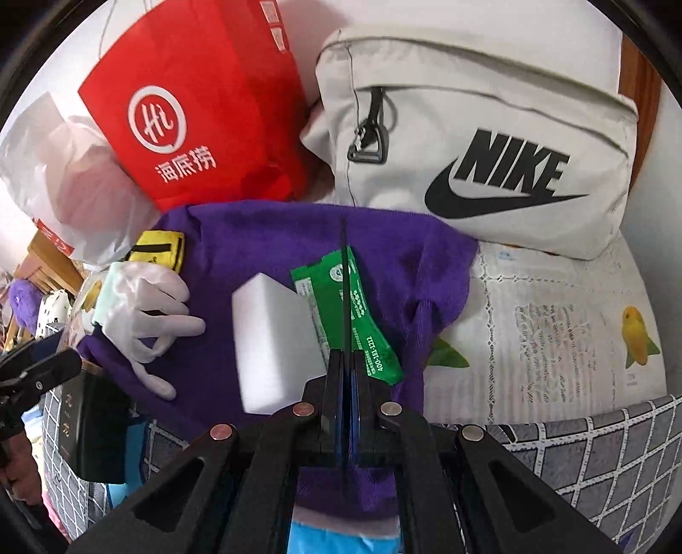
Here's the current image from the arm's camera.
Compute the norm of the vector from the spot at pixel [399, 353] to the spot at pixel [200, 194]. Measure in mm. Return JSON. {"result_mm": 274}
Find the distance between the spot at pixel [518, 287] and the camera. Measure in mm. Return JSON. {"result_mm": 182}
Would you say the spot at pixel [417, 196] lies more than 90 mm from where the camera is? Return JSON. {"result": true}
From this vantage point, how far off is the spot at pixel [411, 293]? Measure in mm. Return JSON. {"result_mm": 170}
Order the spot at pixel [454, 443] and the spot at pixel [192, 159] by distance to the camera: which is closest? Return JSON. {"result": "spot at pixel [454, 443]"}
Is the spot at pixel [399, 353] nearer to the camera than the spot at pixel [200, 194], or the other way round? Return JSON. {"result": "spot at pixel [399, 353]"}
